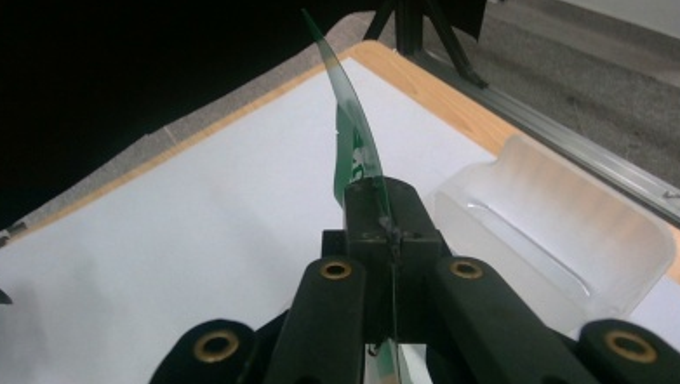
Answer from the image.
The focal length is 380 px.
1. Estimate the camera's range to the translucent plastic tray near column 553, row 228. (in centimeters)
30.0 centimeters
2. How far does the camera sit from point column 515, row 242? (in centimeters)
31.7 centimeters
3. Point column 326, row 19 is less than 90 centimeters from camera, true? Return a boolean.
false
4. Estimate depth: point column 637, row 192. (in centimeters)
103.8 centimeters
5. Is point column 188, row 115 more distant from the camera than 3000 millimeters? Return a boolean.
false
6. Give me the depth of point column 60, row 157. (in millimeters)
1118 millimeters
